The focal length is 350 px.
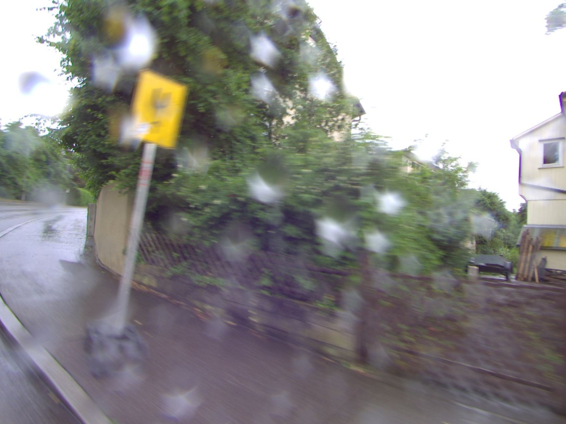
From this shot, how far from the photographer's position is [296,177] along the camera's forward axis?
5.11 meters

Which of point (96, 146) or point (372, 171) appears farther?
point (96, 146)

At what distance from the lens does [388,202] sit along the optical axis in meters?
4.74

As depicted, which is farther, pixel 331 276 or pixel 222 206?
pixel 222 206

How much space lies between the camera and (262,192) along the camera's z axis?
19.2 ft

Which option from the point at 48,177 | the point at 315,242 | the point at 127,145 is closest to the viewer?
the point at 315,242

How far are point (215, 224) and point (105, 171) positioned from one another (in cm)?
333

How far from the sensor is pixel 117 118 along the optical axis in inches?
288

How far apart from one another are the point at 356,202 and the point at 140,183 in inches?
163

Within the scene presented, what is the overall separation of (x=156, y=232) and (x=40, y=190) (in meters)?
52.4

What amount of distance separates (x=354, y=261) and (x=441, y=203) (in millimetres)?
3445

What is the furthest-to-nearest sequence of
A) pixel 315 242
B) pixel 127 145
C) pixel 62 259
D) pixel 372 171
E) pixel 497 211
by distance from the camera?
pixel 497 211
pixel 62 259
pixel 127 145
pixel 315 242
pixel 372 171

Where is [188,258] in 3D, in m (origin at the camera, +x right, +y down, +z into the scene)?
(-1.60, 0.77, 5.98)

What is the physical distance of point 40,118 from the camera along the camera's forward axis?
731 centimetres

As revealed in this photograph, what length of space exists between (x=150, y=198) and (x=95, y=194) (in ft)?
15.0

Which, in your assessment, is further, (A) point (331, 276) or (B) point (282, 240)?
(B) point (282, 240)

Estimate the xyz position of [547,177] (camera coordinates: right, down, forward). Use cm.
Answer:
(1124, -143, 1458)

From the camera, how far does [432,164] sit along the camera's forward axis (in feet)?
40.4

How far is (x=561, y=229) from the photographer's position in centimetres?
1393

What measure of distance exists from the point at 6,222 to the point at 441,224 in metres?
17.5

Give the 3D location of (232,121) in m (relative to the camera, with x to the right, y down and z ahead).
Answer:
(-0.70, -1.22, 4.93)

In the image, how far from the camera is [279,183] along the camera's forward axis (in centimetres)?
488

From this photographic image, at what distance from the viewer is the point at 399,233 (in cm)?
503
